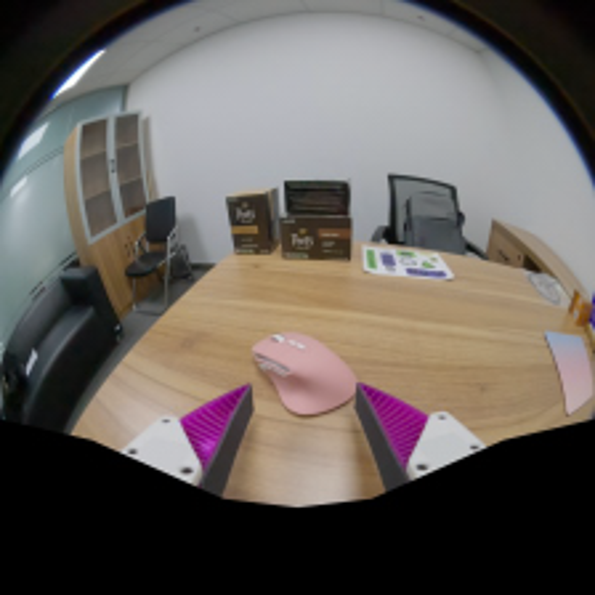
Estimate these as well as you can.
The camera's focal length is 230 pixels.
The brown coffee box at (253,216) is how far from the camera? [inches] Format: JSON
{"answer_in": 19.3}
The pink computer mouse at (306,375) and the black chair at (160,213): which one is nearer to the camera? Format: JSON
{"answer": "pink computer mouse"}
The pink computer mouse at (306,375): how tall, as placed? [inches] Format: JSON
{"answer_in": 1.7}
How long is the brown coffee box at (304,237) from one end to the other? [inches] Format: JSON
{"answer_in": 5.7}
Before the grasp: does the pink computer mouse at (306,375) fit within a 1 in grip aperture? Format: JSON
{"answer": false}
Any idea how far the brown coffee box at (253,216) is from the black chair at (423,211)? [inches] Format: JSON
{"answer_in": 34.8}
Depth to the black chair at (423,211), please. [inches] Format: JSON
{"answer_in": 37.7}
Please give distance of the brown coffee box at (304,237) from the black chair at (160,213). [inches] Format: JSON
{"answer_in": 70.2}
